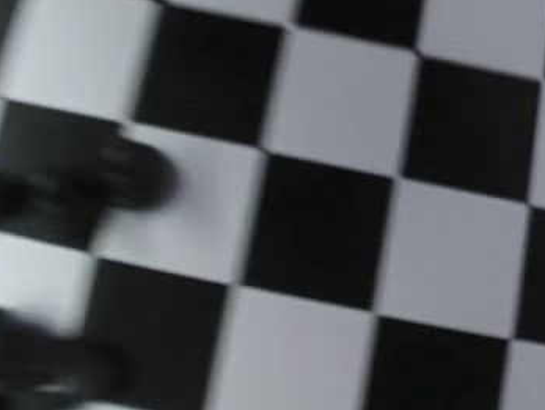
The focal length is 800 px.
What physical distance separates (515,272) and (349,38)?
0.068 meters

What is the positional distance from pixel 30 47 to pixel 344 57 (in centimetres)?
7.6

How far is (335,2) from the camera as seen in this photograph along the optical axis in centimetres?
19.1

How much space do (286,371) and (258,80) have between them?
67 mm

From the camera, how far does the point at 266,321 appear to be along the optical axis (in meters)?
0.177

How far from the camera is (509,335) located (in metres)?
0.176

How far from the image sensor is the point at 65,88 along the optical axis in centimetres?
18.7

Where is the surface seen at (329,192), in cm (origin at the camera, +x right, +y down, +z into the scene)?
(1.3, -0.3, 18.3)

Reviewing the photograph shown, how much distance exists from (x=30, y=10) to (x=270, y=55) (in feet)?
0.200

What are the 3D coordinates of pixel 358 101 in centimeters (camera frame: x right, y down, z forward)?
(2.0, -2.4, 18.6)

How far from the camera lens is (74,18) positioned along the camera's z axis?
19.1 cm

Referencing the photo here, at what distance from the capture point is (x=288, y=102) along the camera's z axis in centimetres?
18.6

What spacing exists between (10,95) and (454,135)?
0.106 meters

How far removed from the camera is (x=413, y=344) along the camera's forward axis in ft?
0.578

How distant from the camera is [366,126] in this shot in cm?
18.5

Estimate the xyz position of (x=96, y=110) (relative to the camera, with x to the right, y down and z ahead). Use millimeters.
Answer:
(-41, -22, 186)

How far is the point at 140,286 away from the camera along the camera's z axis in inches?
7.04

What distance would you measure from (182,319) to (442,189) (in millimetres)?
66
